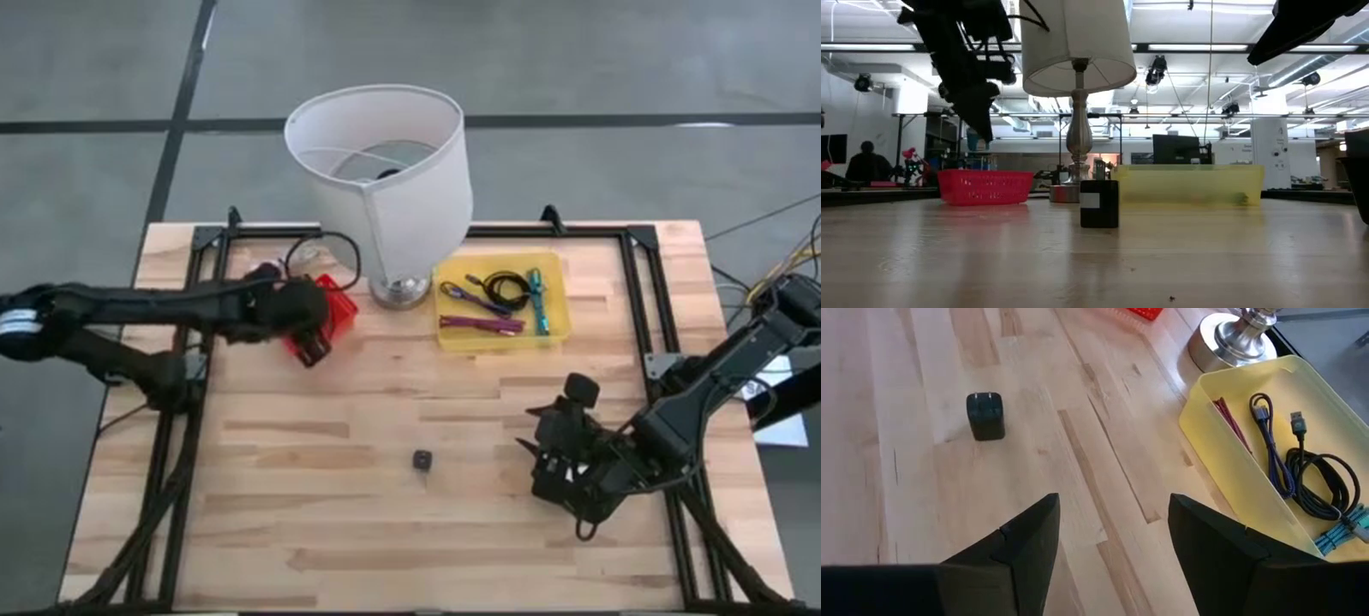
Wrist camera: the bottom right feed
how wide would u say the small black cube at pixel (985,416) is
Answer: The physical width of the small black cube at pixel (985,416) comes out to 0.031 m.
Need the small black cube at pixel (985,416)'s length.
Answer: The estimated length of the small black cube at pixel (985,416) is 0.046 m.
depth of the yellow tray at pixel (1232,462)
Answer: Relative to the camera, the yellow tray at pixel (1232,462) sits at a depth of 0.287 m.
